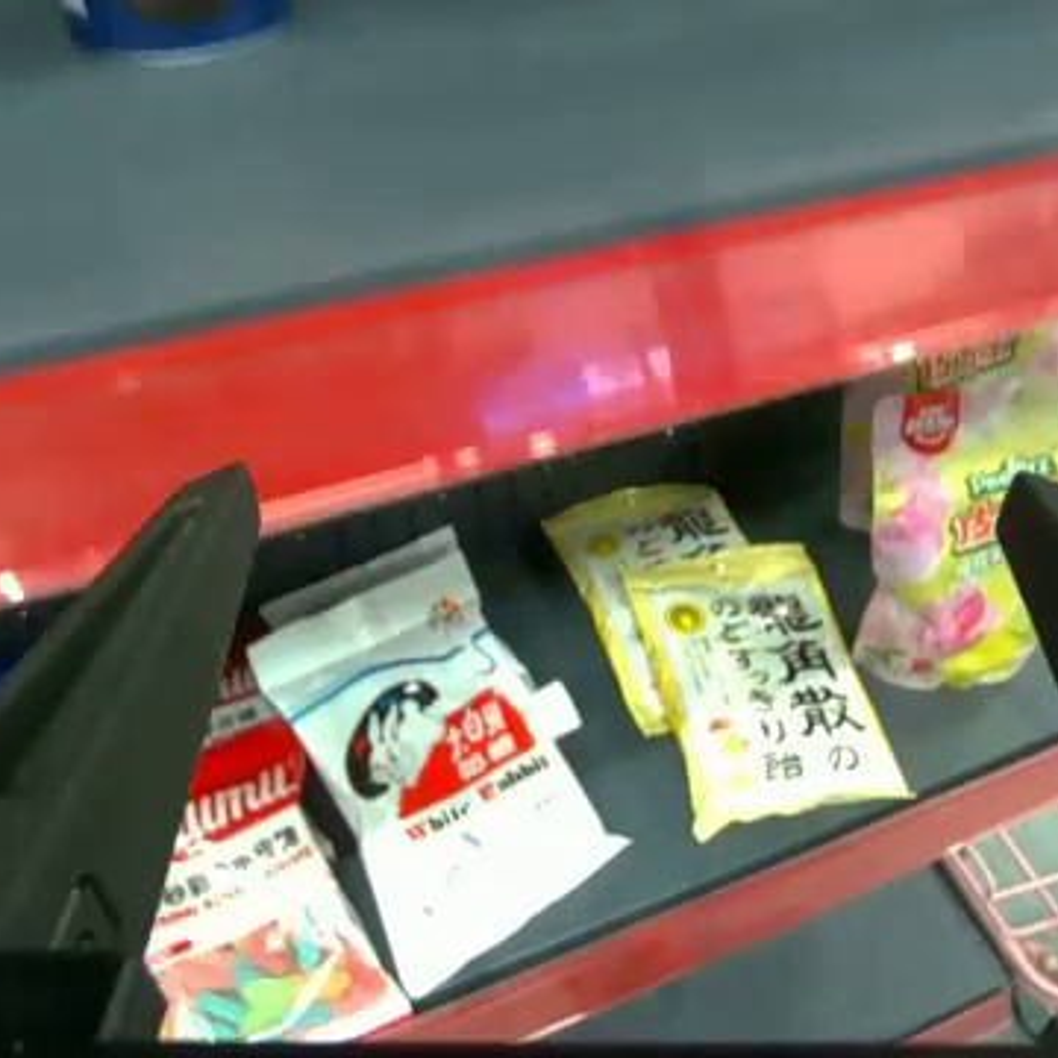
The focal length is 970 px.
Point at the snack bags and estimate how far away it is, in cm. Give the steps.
Pixel: (759, 677)
Edges: (667, 709), (851, 658)
Size in the image = √((851 - 667)² + (709 - 658)²) = 191 px
Physical size ≈ 12.4 cm
Depth = focal length × physical size / size in the image = 970 × 12.4 / 191 = 63.0 cm
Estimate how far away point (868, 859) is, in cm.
57.1
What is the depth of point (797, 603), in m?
0.632
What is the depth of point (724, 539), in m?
0.676
